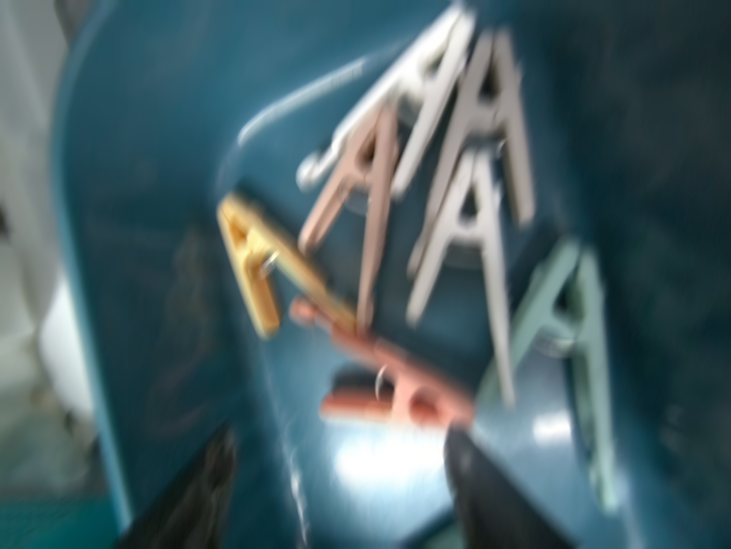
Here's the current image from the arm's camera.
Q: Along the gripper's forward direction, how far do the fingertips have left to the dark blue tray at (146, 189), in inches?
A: Approximately 2.2 inches
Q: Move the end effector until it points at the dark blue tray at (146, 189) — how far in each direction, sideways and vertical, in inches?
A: Left by 2.9 inches / up by 2.3 inches
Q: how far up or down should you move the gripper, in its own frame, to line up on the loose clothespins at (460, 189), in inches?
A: Up by 2.5 inches
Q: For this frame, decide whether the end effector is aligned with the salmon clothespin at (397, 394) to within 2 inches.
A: Yes
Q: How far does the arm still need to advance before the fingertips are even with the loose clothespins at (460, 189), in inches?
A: Approximately 1.7 inches
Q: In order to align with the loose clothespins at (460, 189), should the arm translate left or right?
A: Right
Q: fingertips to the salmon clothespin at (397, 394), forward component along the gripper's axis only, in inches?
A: Approximately 0.8 inches
